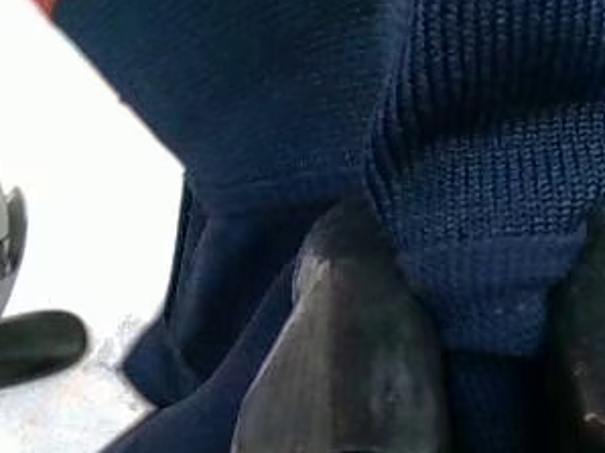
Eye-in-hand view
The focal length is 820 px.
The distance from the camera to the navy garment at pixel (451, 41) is 69 millimeters.
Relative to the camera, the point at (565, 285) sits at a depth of 66 millimeters.
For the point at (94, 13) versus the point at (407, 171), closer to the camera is the point at (407, 171).
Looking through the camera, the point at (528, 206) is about 68 millimeters away.
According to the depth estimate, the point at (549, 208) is 69 millimeters from the camera.
